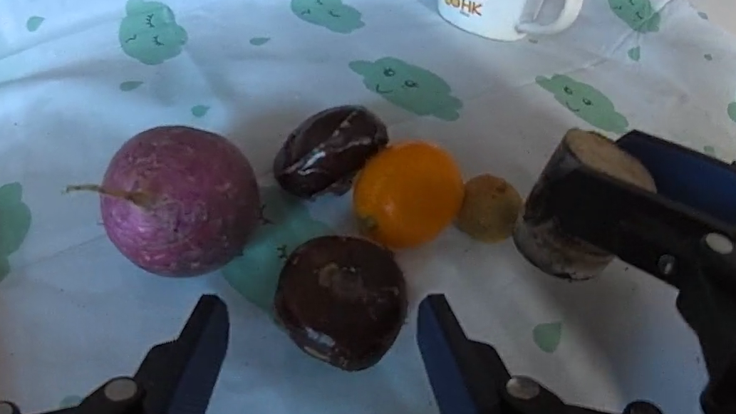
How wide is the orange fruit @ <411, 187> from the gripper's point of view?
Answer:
40 mm
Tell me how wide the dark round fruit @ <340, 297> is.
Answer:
38 mm
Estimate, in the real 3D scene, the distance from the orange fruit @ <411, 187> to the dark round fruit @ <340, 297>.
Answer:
45 mm
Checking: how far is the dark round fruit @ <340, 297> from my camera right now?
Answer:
117 mm
